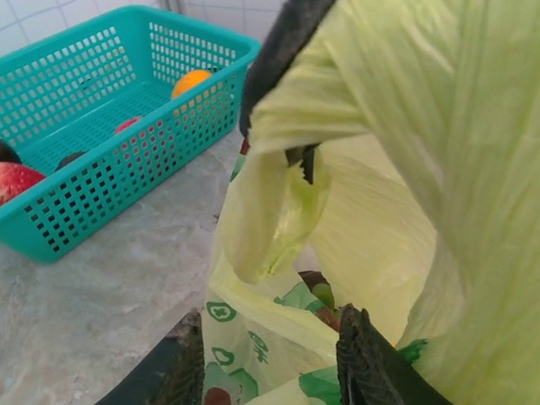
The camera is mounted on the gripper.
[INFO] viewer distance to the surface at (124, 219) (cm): 41.5
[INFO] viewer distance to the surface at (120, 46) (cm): 55.4
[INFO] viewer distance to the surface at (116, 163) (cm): 36.6
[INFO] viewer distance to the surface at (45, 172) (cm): 47.2
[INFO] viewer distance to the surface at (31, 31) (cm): 53.7
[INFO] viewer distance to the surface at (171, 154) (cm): 42.8
